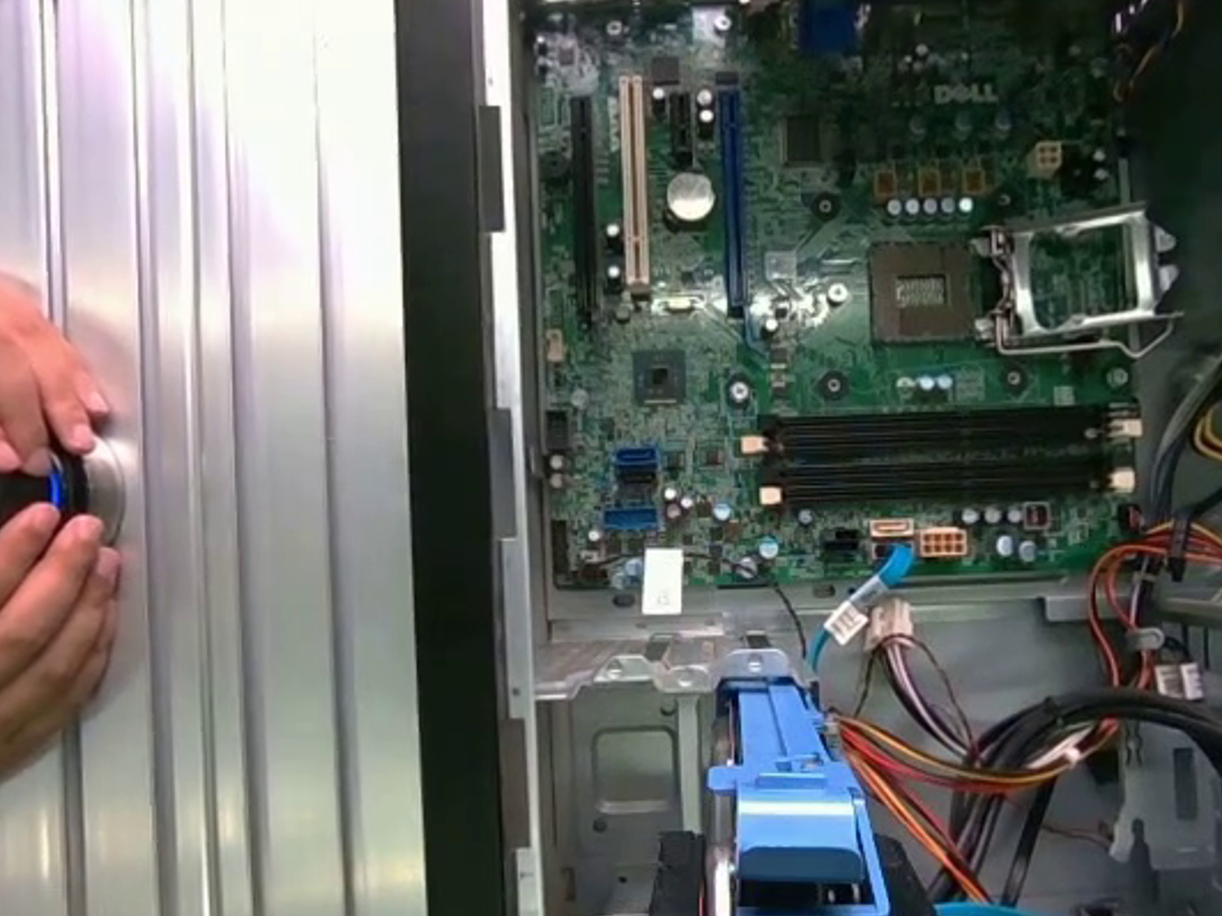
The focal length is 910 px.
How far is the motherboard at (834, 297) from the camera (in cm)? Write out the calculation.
Physical span ≈ 21.9 cm
Edges: (827, 53), (842, 576)
Span in pixels = √((842 - 827)² + (576 - 53)²) = 523 px
Depth = focal length × physical span / span in pixels = 910 × 21.9 / 523 = 38.1 cm
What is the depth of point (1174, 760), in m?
0.33
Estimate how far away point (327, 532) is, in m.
0.39
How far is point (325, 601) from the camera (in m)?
0.39
